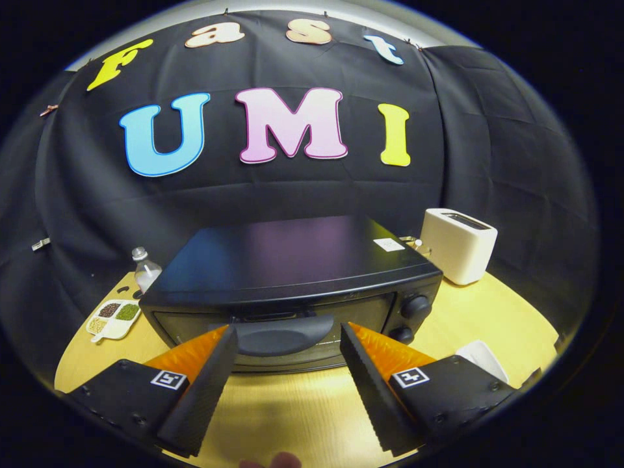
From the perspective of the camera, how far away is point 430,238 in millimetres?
533

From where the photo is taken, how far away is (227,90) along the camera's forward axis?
50.9 cm

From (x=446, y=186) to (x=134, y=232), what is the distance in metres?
1.358

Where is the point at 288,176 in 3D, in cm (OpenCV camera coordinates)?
(-7.5, -21.9, 67.9)

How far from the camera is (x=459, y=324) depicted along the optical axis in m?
0.278

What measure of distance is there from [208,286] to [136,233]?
642 mm

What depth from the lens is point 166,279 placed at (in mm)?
180

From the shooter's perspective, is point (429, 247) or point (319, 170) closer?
point (429, 247)

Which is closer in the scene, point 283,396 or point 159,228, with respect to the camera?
point 283,396

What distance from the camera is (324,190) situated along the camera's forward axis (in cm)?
73.0

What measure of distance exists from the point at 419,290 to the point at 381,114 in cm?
81.8

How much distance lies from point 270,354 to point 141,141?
77.7 cm

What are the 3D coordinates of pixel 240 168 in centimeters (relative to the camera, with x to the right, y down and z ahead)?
(-22.1, -24.5, 62.4)

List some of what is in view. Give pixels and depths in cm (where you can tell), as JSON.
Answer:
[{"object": "black toaster oven", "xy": [288, 273]}, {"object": "white toaster", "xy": [458, 246], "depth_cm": 41.8}, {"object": "curved dark handle", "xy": [282, 333]}, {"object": "person", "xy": [288, 461]}, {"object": "wooden table", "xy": [282, 416]}, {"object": "small bottle", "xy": [145, 267], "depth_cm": 28.8}]

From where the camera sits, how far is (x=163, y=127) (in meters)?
0.484

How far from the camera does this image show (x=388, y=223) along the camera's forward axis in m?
0.863

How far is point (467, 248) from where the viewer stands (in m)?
0.386
